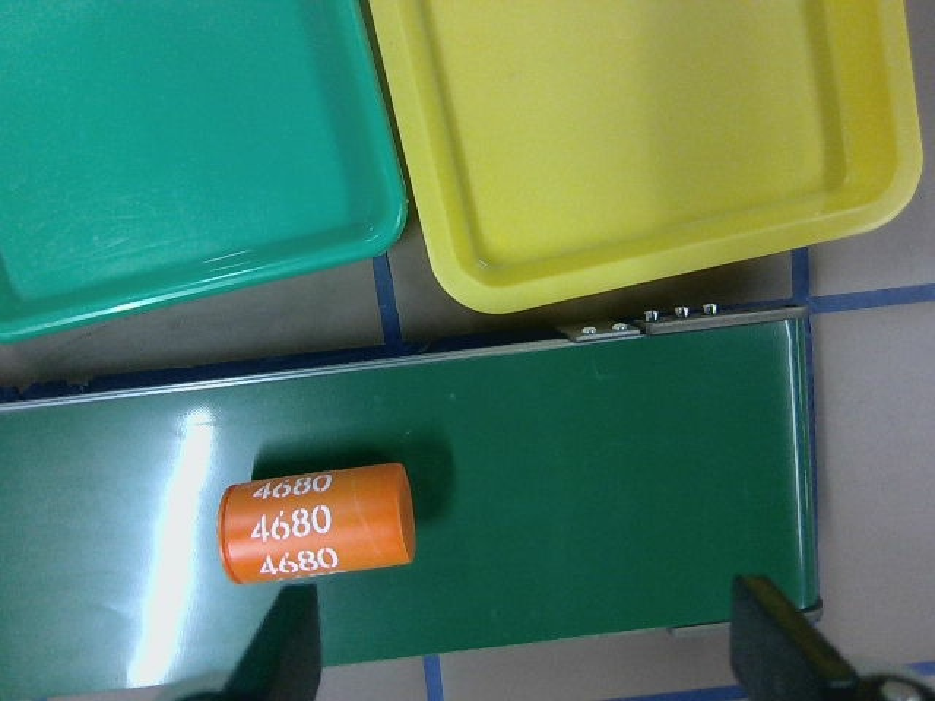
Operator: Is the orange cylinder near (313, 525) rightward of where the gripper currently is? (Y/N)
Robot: N
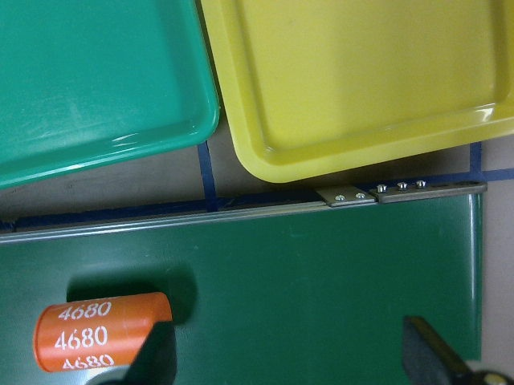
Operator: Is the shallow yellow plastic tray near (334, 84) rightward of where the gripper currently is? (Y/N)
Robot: Y
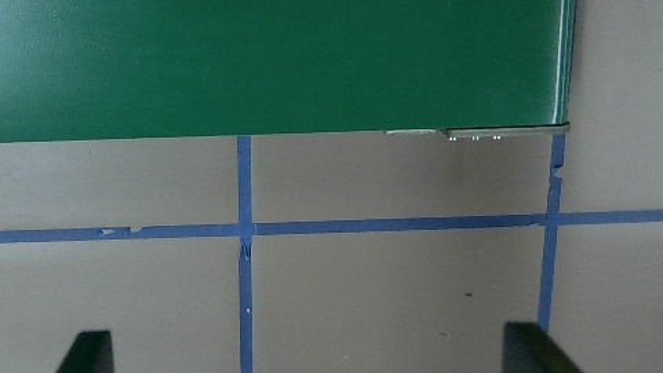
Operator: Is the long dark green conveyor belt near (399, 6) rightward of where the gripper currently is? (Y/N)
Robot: Y
